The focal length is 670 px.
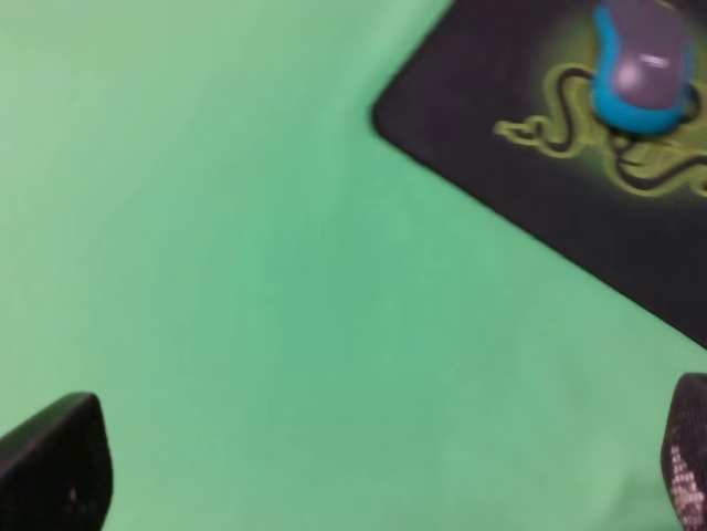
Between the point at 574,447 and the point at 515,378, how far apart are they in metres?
0.048

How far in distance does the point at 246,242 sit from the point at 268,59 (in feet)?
0.405

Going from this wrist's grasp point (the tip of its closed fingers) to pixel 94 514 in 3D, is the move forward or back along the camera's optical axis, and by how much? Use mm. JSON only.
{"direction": "back", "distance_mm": 39}

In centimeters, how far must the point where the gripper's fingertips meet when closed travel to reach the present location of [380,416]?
24.9

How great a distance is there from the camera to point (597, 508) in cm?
35.9

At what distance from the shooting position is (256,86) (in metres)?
0.421

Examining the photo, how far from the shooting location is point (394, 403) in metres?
0.370

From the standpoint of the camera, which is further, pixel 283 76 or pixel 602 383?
pixel 283 76

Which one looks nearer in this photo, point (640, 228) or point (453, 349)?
point (453, 349)

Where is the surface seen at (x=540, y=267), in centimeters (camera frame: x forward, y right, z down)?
(39.9, 10.8, -0.1)

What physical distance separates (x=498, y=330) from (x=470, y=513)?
10.1 cm

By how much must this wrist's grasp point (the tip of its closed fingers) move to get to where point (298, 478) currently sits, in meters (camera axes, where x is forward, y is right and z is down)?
(0.231, -0.035, 0.080)

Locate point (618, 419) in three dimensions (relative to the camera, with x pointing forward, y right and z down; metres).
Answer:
(0.112, 0.043, 0.025)

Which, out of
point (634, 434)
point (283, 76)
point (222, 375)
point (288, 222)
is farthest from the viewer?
point (283, 76)

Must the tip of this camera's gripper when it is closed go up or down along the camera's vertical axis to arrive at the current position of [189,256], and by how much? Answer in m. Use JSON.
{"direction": "up", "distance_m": 0.037}

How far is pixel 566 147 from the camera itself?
0.420m

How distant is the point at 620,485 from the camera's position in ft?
0.370

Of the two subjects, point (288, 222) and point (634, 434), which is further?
point (288, 222)

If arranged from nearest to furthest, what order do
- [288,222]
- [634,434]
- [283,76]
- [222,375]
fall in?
1. [634,434]
2. [222,375]
3. [288,222]
4. [283,76]

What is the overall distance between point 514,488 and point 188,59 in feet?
1.049

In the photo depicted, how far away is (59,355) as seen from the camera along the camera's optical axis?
0.365 metres

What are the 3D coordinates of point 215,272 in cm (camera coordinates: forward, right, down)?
(38.4, -8.2, 0.2)

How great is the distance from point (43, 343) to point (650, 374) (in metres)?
0.338

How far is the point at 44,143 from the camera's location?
40.2 centimetres

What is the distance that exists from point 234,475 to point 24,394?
0.392 ft

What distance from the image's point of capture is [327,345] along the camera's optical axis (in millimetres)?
376

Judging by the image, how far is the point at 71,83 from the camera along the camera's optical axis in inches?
16.31
